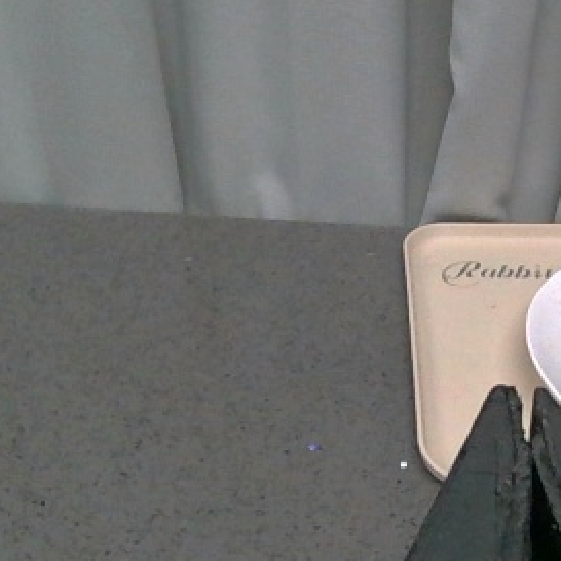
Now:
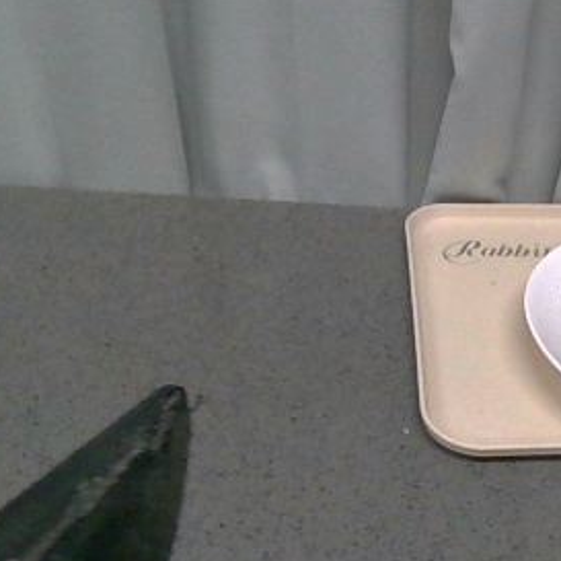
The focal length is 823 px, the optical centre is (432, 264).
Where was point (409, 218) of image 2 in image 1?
[408, 238]
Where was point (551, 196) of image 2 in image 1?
[553, 215]
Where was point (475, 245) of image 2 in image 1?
[475, 266]
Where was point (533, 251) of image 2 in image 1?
[534, 273]
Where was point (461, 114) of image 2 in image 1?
[461, 132]
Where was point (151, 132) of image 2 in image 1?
[143, 149]
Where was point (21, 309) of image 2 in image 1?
[8, 333]
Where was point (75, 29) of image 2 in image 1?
[65, 44]
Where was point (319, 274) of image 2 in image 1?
[315, 296]
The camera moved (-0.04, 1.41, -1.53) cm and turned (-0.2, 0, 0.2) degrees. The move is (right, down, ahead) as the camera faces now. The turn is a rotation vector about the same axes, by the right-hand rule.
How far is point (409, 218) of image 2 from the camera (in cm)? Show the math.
Same point in image 1: (408, 238)
Lens distortion: small
Without the rotation = (408, 238) rotated by (0.2, 0, -0.2) degrees = (408, 235)
Disparity in y = 235 - 218 = 17 px
Pixels from centre = 235 - 264 = -29 px
Depth = (focal length × move down - pixels from centre × move ahead) / disparity = (823 × 1.41 - (-29) × (-1.53)) / 17 = (1160.43 - 44.37) / 17 = 1116.06 / 17 = 65.7 cm
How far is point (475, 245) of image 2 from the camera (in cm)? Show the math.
Same point in image 1: (475, 266)
Lens distortion: small
Without the rotation = (475, 266) rotated by (0.2, 0, -0.2) degrees = (475, 263)
Disparity in y = 263 - 245 = 18 px
Pixels from centre = 263 - 264 = -1 px
Depth = (focal length × move down - pixels from centre × move ahead) / disparity = (823 × 1.41 - (-1) × (-1.53)) / 18 = (1160.43 - 1.53) / 18 = 1158.9 / 18 = 64.4 cm
